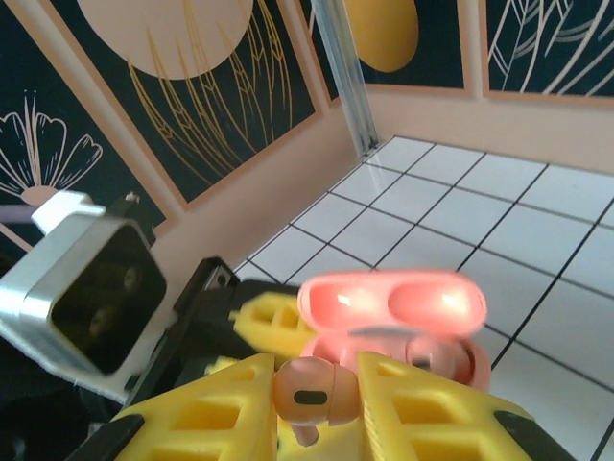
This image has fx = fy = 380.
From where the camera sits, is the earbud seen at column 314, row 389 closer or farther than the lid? Closer
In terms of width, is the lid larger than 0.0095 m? Yes
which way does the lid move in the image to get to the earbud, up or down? Down
